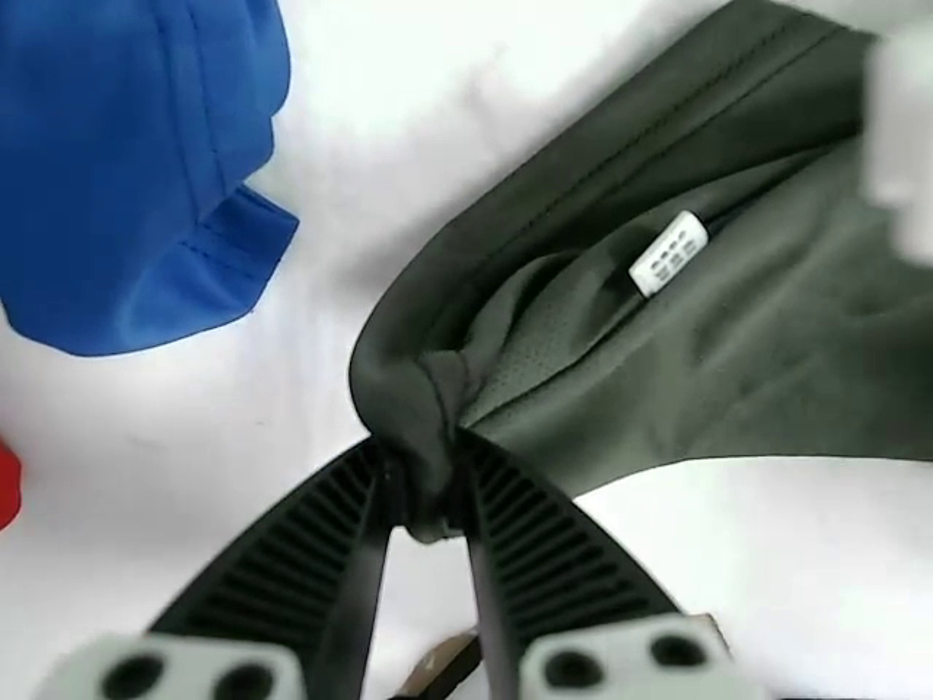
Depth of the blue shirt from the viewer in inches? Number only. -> 4.9
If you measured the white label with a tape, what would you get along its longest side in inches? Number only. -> 0.8
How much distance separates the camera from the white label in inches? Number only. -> 5.9
